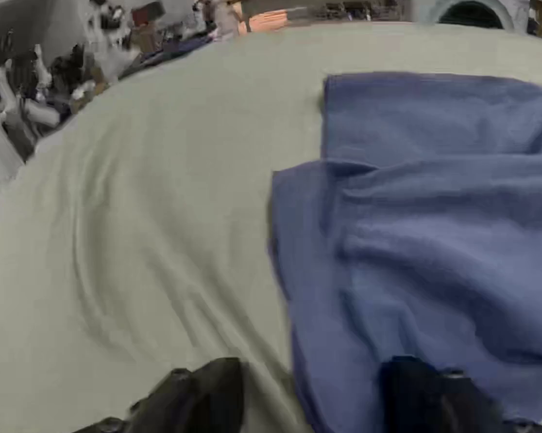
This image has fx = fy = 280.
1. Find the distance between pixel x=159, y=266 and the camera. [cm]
about 15.9 cm
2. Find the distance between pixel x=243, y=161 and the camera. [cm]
about 20.3 cm
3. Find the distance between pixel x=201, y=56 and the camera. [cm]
about 57.4 cm
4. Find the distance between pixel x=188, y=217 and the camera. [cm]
about 17.9 cm
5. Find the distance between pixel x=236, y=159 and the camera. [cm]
about 20.8 cm
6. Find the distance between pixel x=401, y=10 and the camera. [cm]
about 99.8 cm
